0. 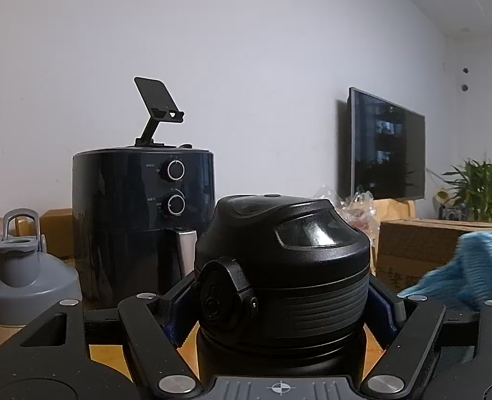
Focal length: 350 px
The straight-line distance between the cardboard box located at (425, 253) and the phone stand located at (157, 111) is 19.9 in.
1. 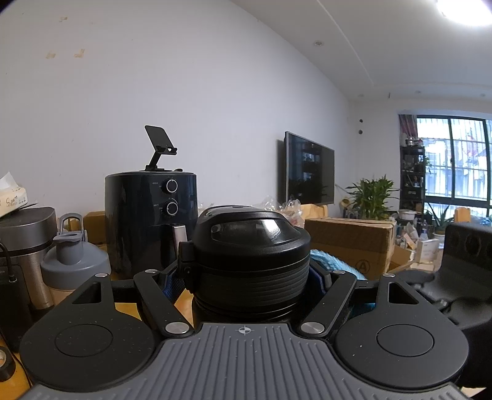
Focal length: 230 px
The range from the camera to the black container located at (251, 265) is 3.8 in.
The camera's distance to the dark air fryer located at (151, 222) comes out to 20.9 in.
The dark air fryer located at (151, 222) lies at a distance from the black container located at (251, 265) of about 19.5 in.
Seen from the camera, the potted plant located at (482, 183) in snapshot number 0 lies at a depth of 64.9 in.
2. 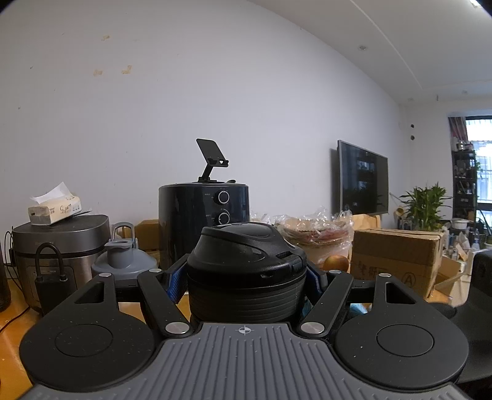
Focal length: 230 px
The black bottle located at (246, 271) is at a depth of 4.0 in.
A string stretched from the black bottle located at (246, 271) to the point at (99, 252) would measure 17.0 in.
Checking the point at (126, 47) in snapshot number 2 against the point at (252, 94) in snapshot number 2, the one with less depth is the point at (126, 47) in snapshot number 2.
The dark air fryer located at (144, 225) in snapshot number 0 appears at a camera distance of 21.8 in.
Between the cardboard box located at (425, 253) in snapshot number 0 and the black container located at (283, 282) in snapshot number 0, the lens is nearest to the black container.
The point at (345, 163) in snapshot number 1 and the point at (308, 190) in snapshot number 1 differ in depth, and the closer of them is the point at (308, 190) in snapshot number 1.
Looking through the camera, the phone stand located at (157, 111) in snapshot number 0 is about 22.8 in away.
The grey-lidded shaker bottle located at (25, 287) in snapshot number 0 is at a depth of 8.0 in.
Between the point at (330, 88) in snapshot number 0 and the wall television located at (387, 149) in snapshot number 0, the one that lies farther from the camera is the wall television located at (387, 149) in snapshot number 0.
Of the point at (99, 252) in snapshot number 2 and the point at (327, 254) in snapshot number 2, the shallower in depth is the point at (99, 252) in snapshot number 2.
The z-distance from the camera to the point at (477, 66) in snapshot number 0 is 105.9 in.
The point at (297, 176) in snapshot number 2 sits 54.5 in from the camera.
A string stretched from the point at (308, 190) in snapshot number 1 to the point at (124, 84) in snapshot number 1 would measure 62.3 in.
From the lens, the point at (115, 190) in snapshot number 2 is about 32.9 in away.
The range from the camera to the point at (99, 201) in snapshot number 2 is 31.4 in.
